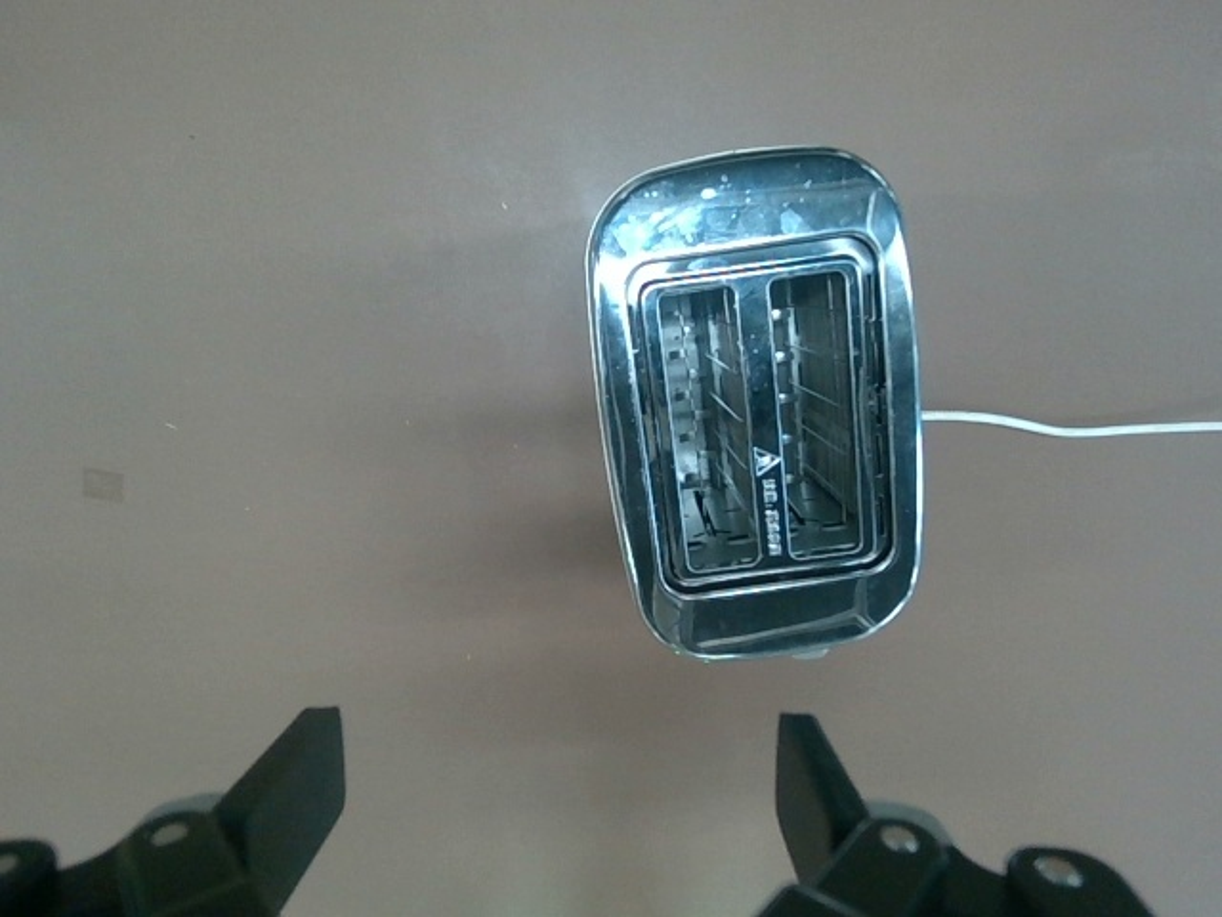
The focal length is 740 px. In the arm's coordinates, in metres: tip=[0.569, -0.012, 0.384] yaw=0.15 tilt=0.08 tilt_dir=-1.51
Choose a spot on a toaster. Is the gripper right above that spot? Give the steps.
Toaster: at (755, 459)
Spot straight below the gripper: (599, 439)
Offset right in the image ≈ 0.080 m
Offset up in the image ≈ 0.020 m (measured in the arm's xy plane; from this camera angle, the point appears below the landing spot)
Image right, in the arm's axes = (cos(yaw), sin(yaw)) = (cos(0.15), sin(0.15)) = (0.989, 0.149)
Image up, in the arm's axes = (-sin(yaw), cos(yaw)) = (-0.149, 0.989)
Move = offset right * image right + offset up * image up = 0.080 * (0.989, 0.149) + 0.020 * (-0.149, 0.989) = (0.076, 0.032) m
New position = tip + move = (0.569, -0.012) + (0.076, 0.032) = (0.645, 0.020) m
Distance to move = sqrt(0.076^2 + 0.032^2) = 0.082 m
Lined up (within 0.02 m)? 0.082 >= 0.02, so no
